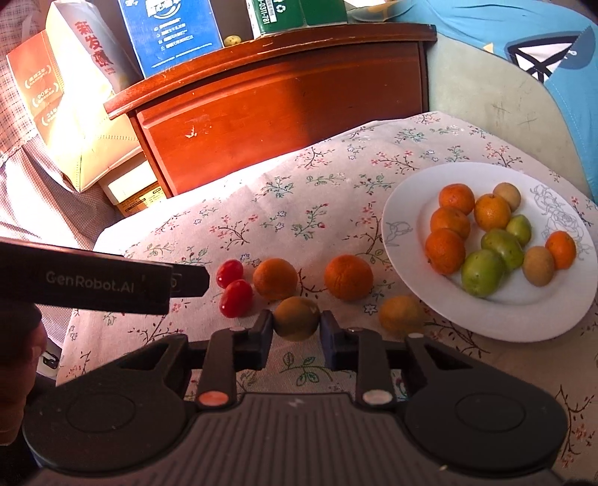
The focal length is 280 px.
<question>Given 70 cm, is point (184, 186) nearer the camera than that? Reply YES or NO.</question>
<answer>YES</answer>
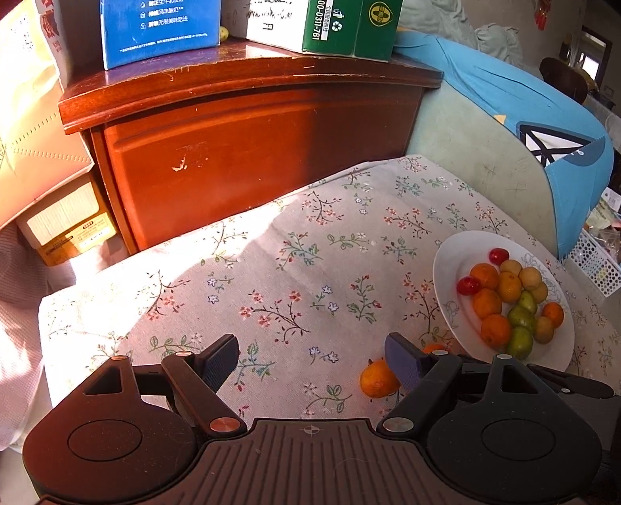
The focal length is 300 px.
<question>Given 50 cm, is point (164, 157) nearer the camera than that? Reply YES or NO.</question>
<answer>YES</answer>
